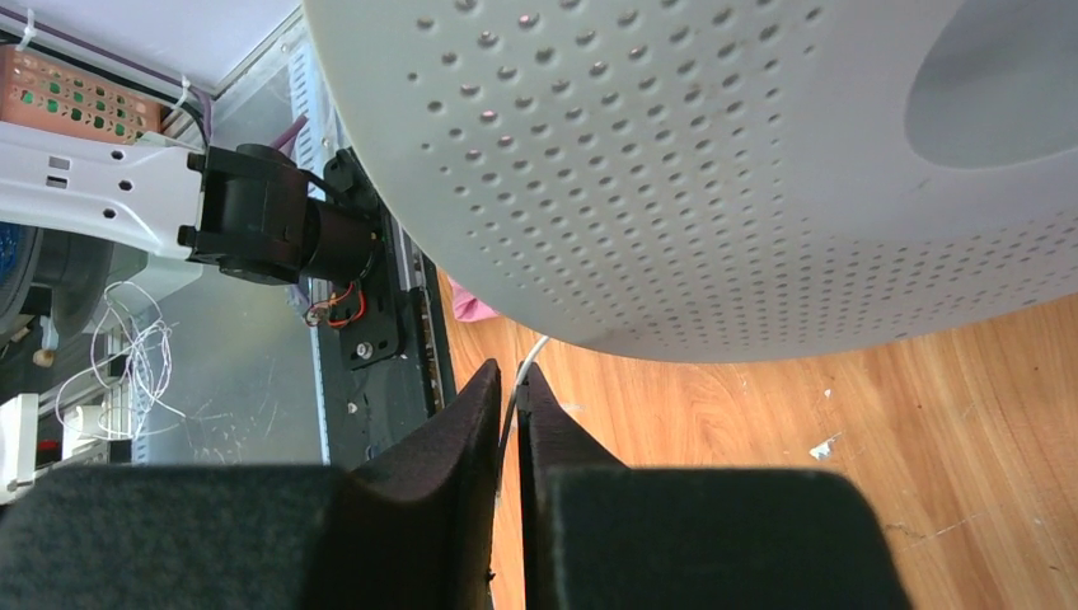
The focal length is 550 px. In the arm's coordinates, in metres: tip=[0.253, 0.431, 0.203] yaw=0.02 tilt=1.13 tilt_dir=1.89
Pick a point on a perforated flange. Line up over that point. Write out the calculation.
Perforated flange: at (713, 178)
Spot straight below the gripper: (704, 387)
Error right in the picture ≈ 0.068 m
Error up in the picture ≈ 0.025 m
Picture right, in the arm's axes = (cos(yaw), sin(yaw)) = (cos(0.02), sin(0.02)) = (1.000, 0.020)
Picture up, in the arm's axes = (-sin(yaw), cos(yaw)) = (-0.020, 1.000)
Move = error right × picture right + error up × picture up = 0.068 × (1.000, 0.020) + 0.025 × (-0.020, 1.000) = (0.068, 0.026) m
New position = tip + move = (0.253, 0.431) + (0.068, 0.026) = (0.321, 0.457) m
Length of the move = √(0.068² + 0.026²) = 0.073 m
Already lined up (within 0.02 m)? 0.073 ≥ 0.02, so no
